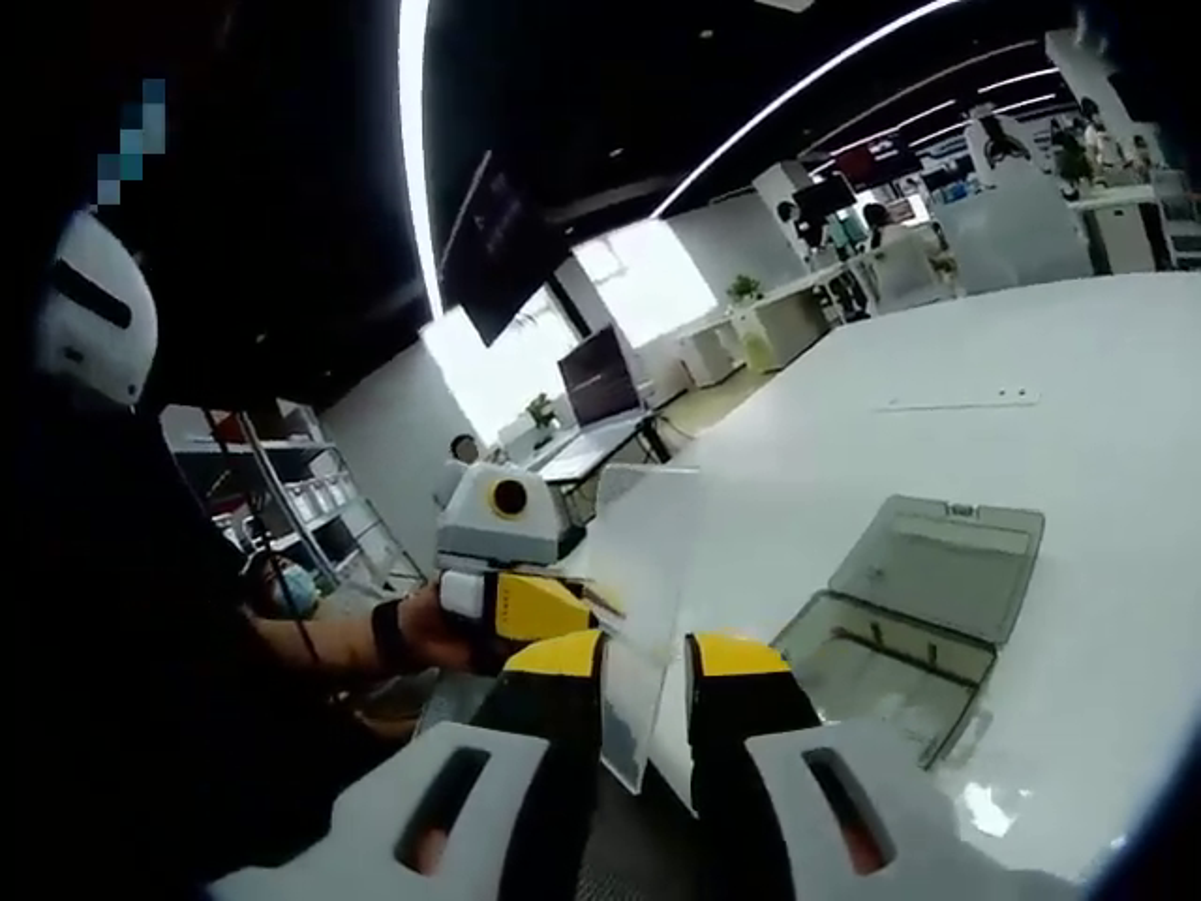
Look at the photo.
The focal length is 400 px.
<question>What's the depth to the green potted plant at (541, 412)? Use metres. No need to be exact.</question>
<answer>The camera is 2.91m from the green potted plant at (541, 412).</answer>
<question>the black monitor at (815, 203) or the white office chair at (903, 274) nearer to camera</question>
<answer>The white office chair, I think.</answer>
